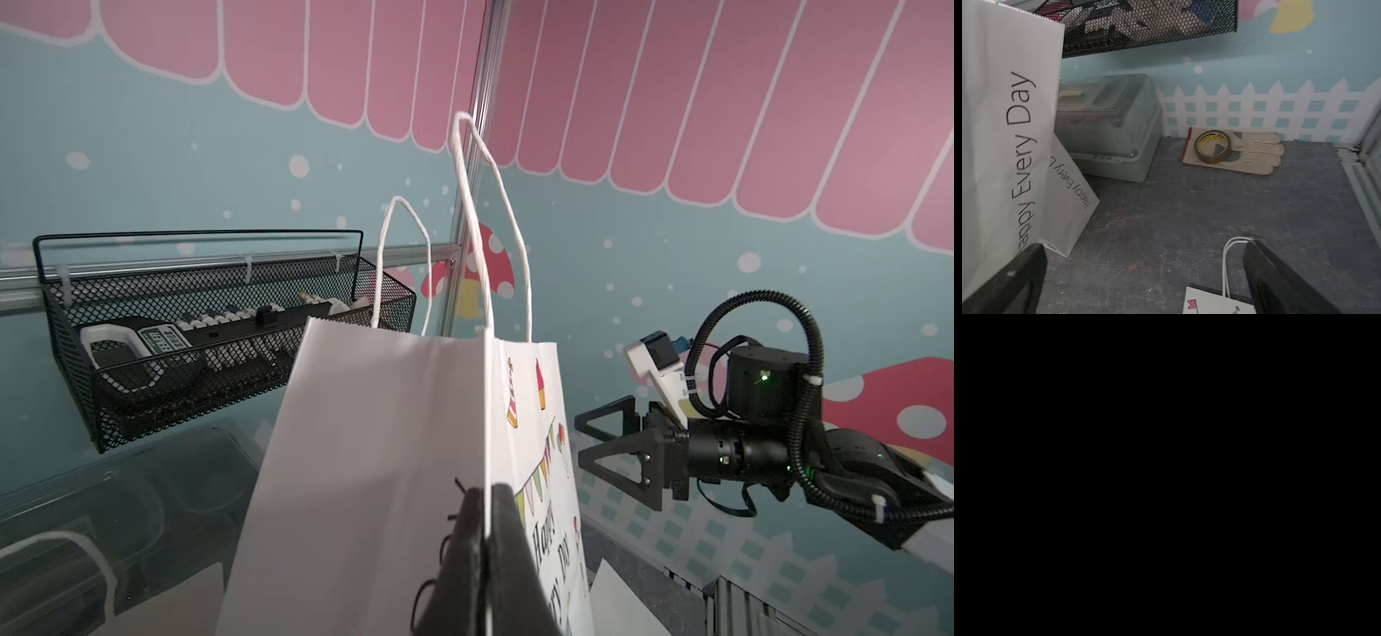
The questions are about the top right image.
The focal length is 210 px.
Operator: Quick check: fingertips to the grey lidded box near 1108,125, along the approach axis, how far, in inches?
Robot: 14.5 in.
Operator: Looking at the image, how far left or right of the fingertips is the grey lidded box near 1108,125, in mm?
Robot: Left 83 mm.
